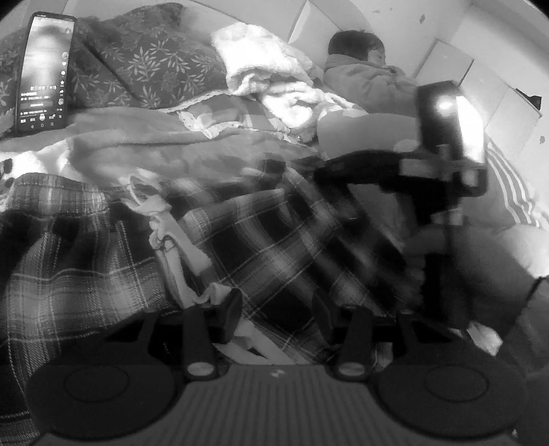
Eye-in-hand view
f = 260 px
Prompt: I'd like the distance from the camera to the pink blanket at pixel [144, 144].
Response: 0.259 m

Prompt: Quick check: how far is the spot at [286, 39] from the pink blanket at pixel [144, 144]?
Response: 0.631 m

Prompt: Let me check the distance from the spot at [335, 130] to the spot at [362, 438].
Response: 0.473 m

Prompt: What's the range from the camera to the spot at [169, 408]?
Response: 0.043 m

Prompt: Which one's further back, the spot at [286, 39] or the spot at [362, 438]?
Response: the spot at [286, 39]

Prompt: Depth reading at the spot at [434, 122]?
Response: 0.138 m

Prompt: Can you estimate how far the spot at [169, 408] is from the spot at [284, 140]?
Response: 0.508 m

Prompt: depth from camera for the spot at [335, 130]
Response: 0.443 m

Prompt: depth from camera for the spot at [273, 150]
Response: 0.438 m

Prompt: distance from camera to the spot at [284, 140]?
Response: 0.500 m

